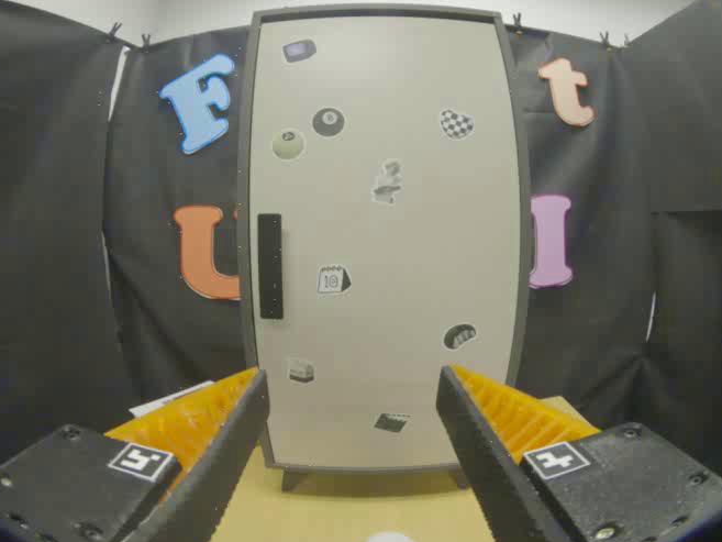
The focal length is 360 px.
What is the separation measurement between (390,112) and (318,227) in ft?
0.63

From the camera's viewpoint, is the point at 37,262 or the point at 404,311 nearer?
the point at 404,311

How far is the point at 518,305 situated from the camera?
1.484ft

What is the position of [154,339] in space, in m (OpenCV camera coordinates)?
(-0.655, 0.264, 1.003)

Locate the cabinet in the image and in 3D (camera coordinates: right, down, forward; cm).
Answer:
(384,240), at (2.9, -4.3, 44.2)

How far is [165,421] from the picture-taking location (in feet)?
0.31

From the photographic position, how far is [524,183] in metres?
0.42

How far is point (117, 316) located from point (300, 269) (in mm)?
925

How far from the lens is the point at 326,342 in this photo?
47.3 cm

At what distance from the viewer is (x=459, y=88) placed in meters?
0.41

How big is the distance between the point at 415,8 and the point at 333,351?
1.893ft

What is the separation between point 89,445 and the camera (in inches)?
2.44

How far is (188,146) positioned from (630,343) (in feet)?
5.14

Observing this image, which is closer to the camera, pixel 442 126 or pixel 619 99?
pixel 442 126

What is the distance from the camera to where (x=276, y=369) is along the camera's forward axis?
1.592 ft

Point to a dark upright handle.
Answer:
[269,266]

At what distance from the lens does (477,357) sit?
47.1 cm

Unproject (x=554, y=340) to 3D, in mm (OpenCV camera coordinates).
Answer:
(590, 252, 973)

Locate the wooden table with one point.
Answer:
(311, 537)

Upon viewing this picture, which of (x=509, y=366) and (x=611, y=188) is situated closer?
(x=509, y=366)
